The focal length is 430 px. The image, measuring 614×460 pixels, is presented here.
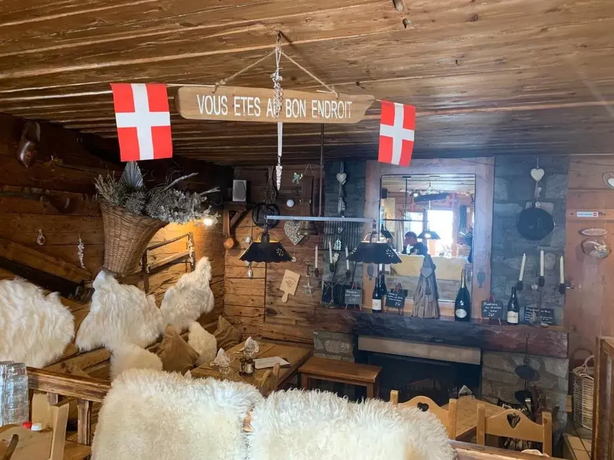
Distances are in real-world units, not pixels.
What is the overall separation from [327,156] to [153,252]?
72.1 inches

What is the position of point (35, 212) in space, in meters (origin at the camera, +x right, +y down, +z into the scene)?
(-1.78, -0.12, 2.84)

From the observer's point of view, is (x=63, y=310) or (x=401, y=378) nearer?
(x=63, y=310)

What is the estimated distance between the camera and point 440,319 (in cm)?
385

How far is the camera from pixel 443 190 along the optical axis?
403 centimetres

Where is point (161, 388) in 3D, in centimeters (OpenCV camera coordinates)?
(-60, 66, 180)

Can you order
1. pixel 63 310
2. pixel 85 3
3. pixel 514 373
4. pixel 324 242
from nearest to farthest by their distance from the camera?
pixel 85 3 < pixel 63 310 < pixel 514 373 < pixel 324 242

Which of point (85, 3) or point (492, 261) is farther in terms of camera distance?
point (492, 261)

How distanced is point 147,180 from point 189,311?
143 centimetres

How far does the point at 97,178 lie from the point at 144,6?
227cm

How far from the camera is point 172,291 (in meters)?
4.16

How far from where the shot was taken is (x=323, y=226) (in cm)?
454

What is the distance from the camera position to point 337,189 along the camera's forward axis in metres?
4.29

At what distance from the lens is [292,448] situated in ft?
5.17

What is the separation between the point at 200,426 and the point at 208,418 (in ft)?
0.17

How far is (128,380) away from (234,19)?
1507 millimetres

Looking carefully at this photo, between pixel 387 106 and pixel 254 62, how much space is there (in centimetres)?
58

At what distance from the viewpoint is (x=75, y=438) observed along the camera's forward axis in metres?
2.79

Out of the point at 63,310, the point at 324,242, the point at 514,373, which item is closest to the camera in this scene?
the point at 63,310

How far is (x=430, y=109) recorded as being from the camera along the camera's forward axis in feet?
7.75

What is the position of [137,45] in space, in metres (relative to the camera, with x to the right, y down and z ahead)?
(-0.63, -0.68, 1.61)

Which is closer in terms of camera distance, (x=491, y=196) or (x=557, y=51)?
(x=557, y=51)

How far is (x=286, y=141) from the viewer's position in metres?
3.34
